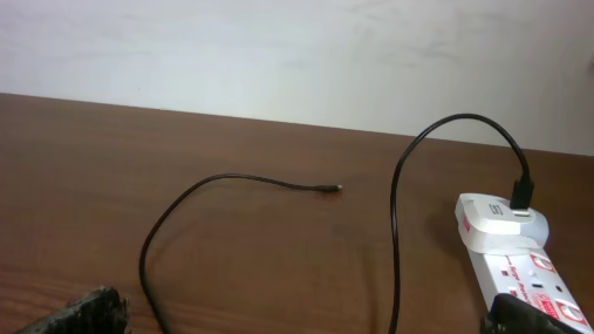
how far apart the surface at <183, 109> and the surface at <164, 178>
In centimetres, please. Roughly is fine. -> 21
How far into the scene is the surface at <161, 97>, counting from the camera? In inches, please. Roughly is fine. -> 25
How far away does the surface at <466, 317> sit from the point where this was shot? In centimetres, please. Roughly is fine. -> 30
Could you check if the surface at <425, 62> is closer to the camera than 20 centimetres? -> no
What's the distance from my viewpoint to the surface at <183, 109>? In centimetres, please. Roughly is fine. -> 65
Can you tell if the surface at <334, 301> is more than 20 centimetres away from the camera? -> yes
